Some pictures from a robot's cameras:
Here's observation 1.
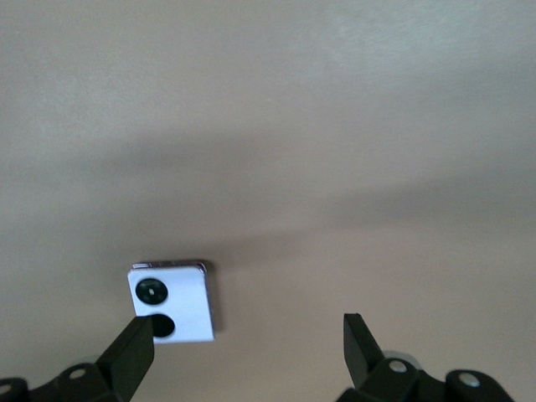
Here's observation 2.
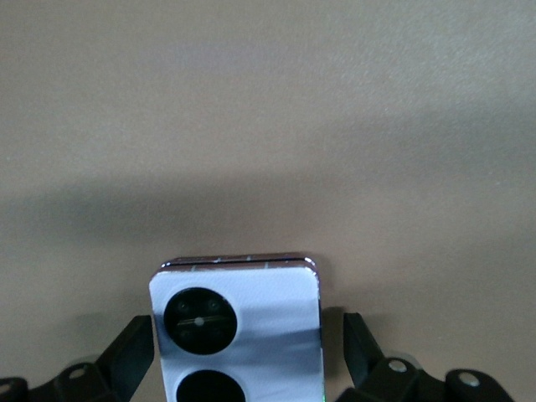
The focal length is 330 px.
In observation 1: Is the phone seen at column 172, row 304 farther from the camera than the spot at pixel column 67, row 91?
yes
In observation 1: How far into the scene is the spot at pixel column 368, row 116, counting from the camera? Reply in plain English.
That's 26.5 centimeters.
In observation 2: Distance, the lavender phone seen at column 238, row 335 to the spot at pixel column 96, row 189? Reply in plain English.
It's about 9.1 centimeters.
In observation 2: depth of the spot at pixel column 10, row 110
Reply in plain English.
Roughly 14.3 centimeters from the viewpoint.
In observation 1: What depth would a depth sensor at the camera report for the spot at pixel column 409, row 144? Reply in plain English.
I'd say 27.1 centimeters.
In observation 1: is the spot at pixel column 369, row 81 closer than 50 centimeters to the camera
yes
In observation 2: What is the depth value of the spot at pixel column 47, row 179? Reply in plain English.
I'd say 14.7 centimeters.
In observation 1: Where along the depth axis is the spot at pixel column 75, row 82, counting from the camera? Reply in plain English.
The spot at pixel column 75, row 82 sits about 26.3 centimeters away.
